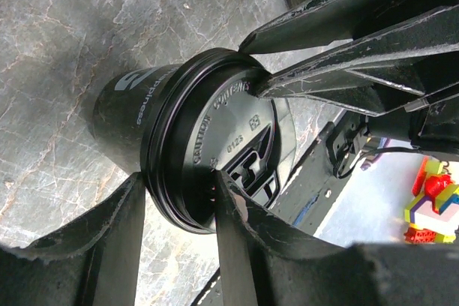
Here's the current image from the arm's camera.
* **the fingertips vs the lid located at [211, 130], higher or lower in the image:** lower
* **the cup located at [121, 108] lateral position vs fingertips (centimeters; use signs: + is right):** -2.9
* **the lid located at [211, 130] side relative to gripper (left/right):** right
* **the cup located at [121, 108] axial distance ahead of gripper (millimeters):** 38
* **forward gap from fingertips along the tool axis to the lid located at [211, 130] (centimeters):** 0.6
